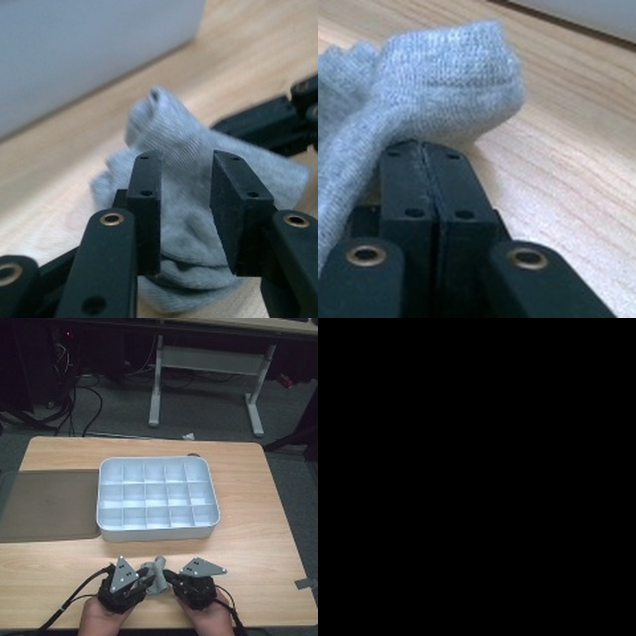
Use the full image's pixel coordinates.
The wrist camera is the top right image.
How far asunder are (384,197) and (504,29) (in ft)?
0.40

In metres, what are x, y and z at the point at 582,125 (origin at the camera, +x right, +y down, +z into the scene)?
(0.031, -0.010, 0.156)

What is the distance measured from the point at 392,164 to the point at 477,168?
0.06 m

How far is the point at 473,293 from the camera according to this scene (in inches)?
3.03

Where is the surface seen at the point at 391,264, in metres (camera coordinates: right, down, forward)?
(-0.012, 0.015, 0.065)

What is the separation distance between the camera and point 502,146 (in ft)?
0.49

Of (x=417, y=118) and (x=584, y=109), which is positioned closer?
(x=417, y=118)

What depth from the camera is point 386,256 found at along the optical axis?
0.221 feet

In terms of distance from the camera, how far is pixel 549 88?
0.17 meters

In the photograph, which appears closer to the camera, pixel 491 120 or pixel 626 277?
pixel 491 120

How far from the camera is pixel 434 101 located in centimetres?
9.1

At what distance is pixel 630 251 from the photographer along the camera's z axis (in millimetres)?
131

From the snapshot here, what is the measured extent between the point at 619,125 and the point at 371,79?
89mm

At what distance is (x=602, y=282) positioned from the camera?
12.6 cm

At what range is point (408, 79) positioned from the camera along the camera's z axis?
0.297 ft

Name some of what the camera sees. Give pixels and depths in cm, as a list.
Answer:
- sock (443,66): 9.1 cm

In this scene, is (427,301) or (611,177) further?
(611,177)
